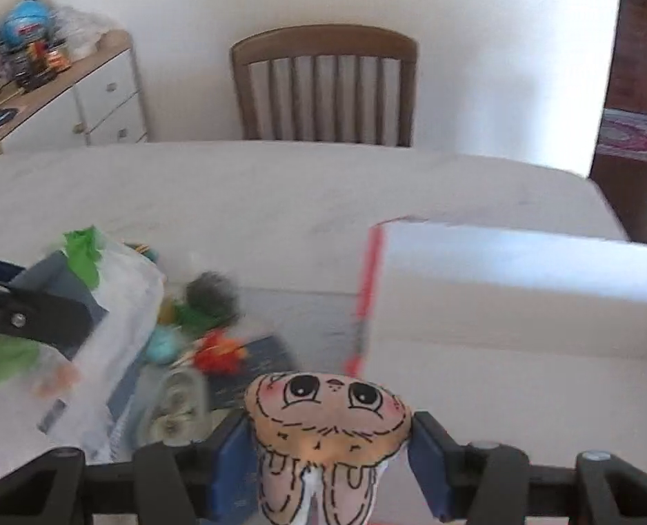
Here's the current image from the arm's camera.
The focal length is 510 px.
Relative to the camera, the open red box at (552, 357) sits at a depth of 37 cm.
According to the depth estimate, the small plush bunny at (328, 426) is 13 cm from the camera.
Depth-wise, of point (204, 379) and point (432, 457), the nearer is point (432, 457).
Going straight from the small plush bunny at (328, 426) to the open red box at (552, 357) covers 31 cm.
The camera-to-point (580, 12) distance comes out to 105 cm.
